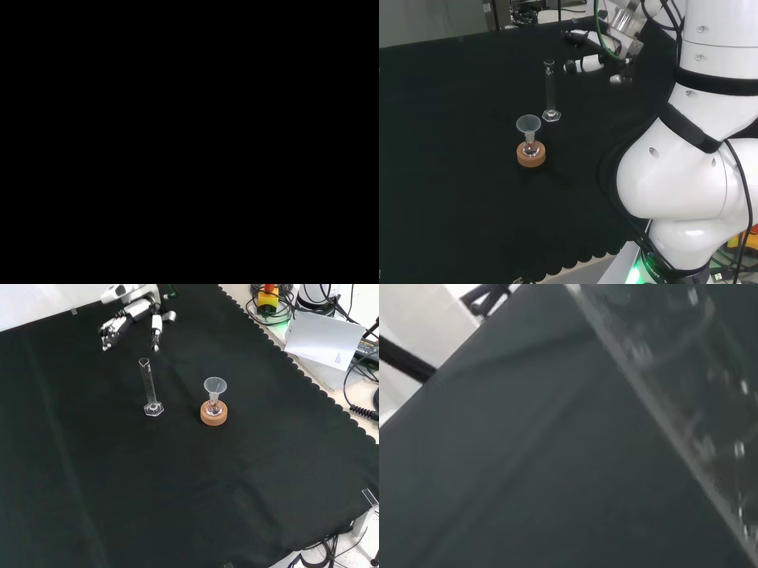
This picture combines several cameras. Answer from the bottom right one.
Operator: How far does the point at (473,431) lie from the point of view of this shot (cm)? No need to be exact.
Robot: 64
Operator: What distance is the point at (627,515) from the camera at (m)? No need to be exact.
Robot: 0.42
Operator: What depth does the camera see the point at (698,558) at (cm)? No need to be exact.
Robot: 36
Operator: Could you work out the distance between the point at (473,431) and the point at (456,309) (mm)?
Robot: 2480
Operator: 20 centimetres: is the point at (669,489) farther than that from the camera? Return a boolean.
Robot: true
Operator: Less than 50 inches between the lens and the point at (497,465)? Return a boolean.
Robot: true
